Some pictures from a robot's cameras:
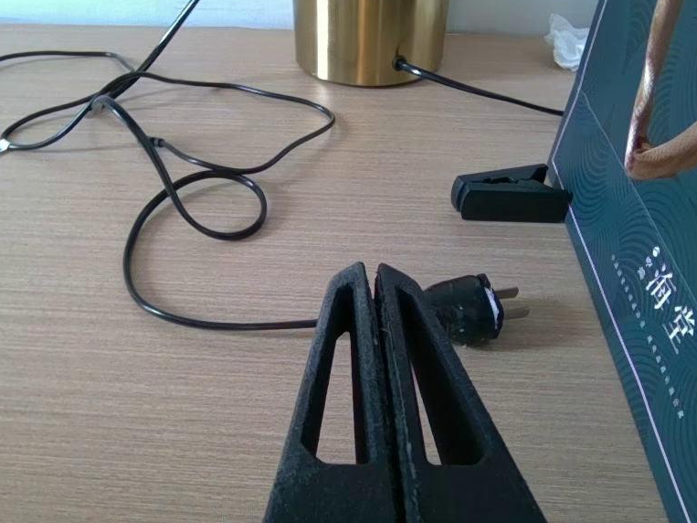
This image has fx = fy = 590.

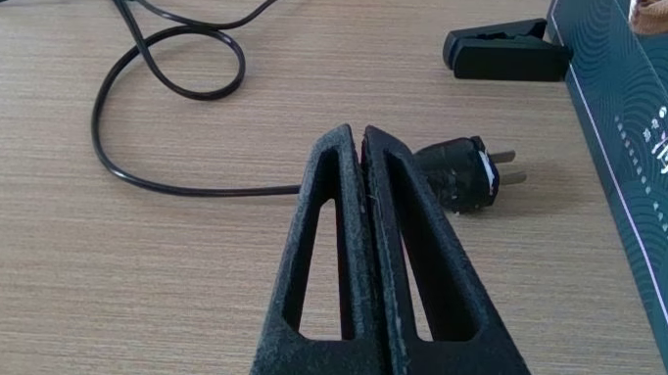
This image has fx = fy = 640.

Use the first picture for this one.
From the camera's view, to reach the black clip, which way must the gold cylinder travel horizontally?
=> right
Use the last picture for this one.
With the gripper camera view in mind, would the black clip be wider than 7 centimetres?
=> no
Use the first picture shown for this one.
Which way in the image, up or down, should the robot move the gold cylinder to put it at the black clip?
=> down
